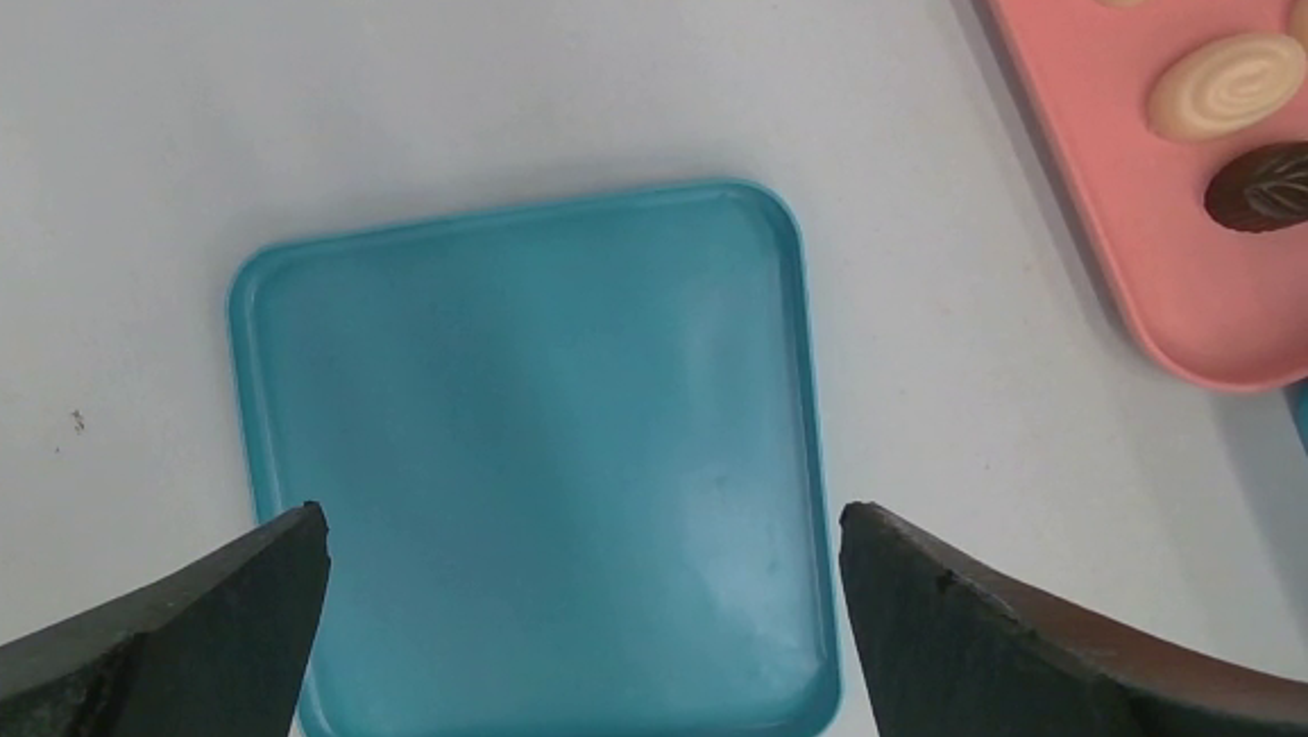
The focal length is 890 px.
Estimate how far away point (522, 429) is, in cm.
29.7
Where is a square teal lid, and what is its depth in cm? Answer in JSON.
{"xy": [540, 411], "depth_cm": 29.5}
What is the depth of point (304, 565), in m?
0.138
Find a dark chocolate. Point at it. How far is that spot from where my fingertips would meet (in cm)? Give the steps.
Where the fingertips would meet: at (579, 519), depth ≈ 14.9 cm
Dark chocolate: at (1259, 189), depth ≈ 25.0 cm
Forward = object depth − fingertip depth = 25.0 − 14.9 = 10.1 cm
Right of the fingertips ≈ 19.3 cm
Down from the fingertips ≈ -8.2 cm
Total distance = √(forward² + right² + down²) = √(10.1² + 19.3² + (-8.2)²) = 23.3 cm
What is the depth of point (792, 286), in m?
0.281
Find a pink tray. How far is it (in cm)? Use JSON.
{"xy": [1213, 298], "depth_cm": 26.6}
